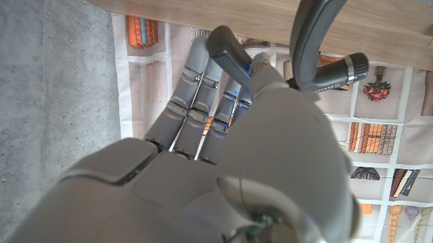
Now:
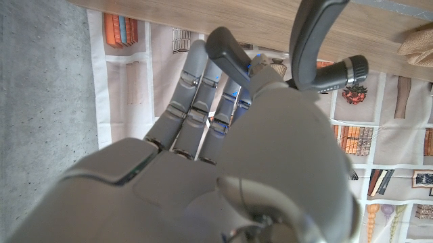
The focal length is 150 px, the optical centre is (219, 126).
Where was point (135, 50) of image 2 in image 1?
[156, 51]
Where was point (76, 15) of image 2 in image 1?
[101, 19]
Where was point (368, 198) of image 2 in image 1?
[390, 199]
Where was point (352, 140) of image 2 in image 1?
[374, 138]
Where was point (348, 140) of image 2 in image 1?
[369, 138]
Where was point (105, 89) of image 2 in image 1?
[127, 88]
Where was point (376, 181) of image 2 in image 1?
[400, 181]
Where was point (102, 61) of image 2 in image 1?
[125, 62]
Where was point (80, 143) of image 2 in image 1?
[104, 139]
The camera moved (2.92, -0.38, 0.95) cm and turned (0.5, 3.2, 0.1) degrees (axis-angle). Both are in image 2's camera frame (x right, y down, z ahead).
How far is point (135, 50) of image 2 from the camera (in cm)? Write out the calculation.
Match in image 1: (156, 51)
Lens distortion: small, but non-square pixels can throw off triangulation
Estimated depth ~ 50.2 cm
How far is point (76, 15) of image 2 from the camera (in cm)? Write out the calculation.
Match in image 1: (101, 19)
Lens distortion: small, but non-square pixels can throw off triangulation
Estimated depth ~ 47.4 cm
